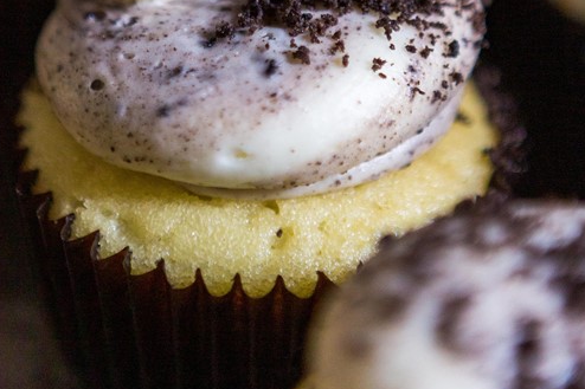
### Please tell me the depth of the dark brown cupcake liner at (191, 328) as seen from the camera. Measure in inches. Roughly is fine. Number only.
9

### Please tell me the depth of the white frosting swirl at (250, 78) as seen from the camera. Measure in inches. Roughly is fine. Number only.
9

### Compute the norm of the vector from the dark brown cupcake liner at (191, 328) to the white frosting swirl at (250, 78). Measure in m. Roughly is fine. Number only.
0.04

